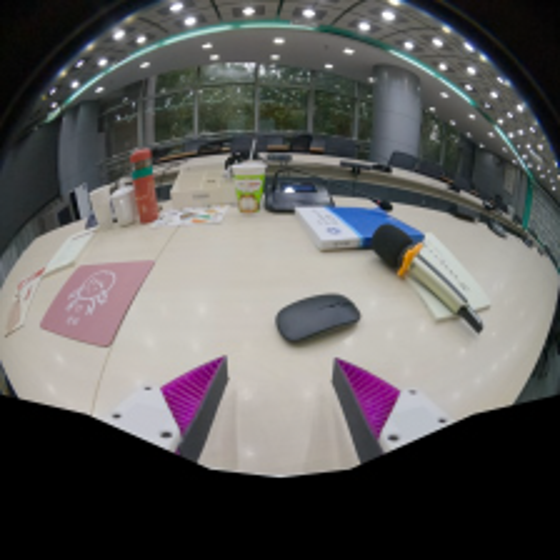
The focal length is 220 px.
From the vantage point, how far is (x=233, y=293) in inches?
12.60

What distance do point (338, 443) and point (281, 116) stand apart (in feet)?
18.084

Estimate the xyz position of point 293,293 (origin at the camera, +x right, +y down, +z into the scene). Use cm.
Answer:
(2.0, 2.1, 32.4)

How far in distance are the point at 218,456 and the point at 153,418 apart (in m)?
0.119

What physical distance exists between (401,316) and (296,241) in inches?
10.33

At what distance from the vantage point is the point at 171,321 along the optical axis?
0.269 metres

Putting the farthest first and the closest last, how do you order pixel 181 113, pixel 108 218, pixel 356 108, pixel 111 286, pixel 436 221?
pixel 356 108
pixel 181 113
pixel 436 221
pixel 108 218
pixel 111 286

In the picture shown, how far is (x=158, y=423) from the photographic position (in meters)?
0.068

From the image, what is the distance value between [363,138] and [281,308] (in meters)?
5.952

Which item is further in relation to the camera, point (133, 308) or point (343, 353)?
point (133, 308)

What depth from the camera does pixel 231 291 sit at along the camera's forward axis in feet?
1.066

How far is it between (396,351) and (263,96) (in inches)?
215.10

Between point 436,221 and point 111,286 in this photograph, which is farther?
point 436,221

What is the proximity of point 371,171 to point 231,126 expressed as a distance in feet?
12.915

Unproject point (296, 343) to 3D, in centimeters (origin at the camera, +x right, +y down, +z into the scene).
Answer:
(1.9, 7.6, 25.2)

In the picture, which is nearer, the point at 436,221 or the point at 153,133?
the point at 436,221

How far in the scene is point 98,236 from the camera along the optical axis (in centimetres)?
49.8

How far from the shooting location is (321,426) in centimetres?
17.1

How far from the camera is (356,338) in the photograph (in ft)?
0.847

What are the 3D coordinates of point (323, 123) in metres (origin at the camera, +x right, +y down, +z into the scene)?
(1.051, -3.770, 4.237)

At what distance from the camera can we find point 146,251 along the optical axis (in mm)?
417

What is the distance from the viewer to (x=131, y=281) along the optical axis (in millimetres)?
330

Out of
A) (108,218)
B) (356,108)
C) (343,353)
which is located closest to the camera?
(343,353)
